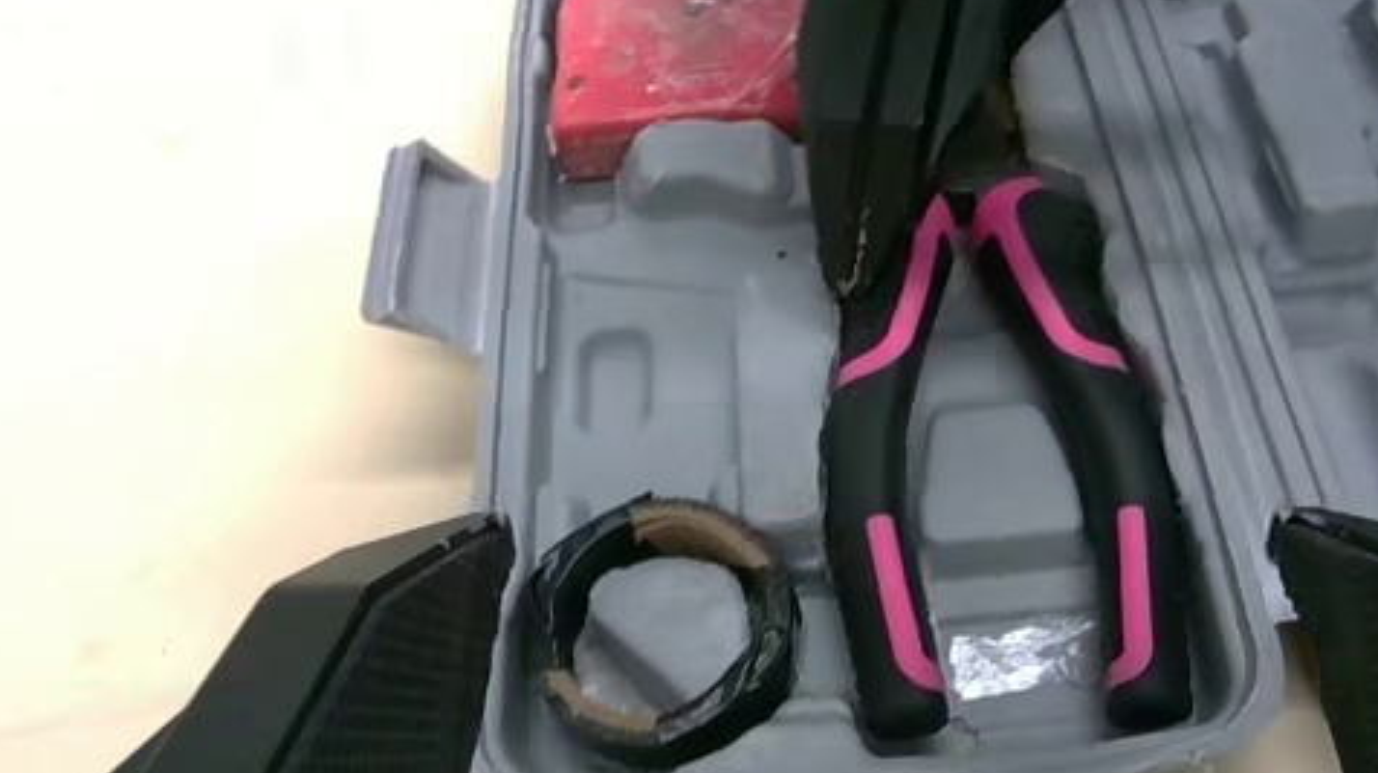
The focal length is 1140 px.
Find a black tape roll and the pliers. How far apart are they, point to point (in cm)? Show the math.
Black tape roll: at (652, 528), depth ≈ 18.8 cm
Pliers: at (1026, 233), depth ≈ 20.5 cm
Difference across the image ≈ 8.3 cm
Depth difference = 20.5 - 18.8 = 1.7 cm
Total distance = √(difference across the image² + depth difference²) = √(8.3² + 1.7²) = 8.5 cm
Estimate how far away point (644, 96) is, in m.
0.23
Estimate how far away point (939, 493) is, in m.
0.20
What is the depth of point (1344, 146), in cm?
21.3
